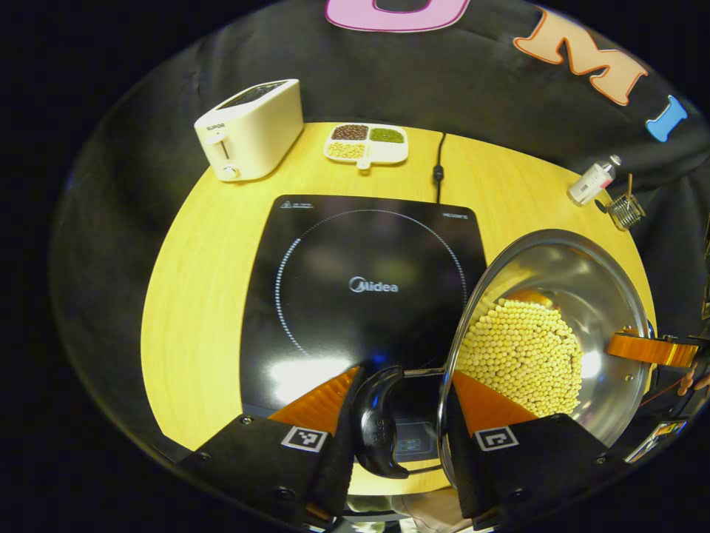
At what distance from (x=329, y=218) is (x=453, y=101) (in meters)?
0.420

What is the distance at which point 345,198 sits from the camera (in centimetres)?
28.0

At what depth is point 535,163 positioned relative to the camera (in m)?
0.426

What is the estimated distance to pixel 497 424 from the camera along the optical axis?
2.46 inches

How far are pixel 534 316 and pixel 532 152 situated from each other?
1.848 feet

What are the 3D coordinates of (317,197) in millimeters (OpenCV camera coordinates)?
(-49, -96, 280)

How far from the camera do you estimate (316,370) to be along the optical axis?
19.8cm

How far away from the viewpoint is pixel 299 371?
0.645 ft

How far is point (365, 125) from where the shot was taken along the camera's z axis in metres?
0.422

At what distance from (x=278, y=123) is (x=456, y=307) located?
16.01 inches

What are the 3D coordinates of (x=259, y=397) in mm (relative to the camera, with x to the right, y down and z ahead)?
(-101, 140, 185)

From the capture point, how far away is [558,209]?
35.9cm

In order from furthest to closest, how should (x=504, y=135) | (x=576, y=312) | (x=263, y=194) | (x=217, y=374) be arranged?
1. (x=504, y=135)
2. (x=263, y=194)
3. (x=217, y=374)
4. (x=576, y=312)

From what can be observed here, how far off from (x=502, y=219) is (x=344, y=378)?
1.226 ft

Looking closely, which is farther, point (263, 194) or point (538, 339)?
point (263, 194)

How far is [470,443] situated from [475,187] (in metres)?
0.436

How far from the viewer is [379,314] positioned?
22.1 cm

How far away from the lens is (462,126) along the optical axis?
42.2cm

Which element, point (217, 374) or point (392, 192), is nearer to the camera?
point (217, 374)

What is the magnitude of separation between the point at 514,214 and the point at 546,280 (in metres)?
0.241

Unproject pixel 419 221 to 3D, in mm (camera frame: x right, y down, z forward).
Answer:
(76, -62, 272)

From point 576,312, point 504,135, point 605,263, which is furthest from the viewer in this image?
point 504,135
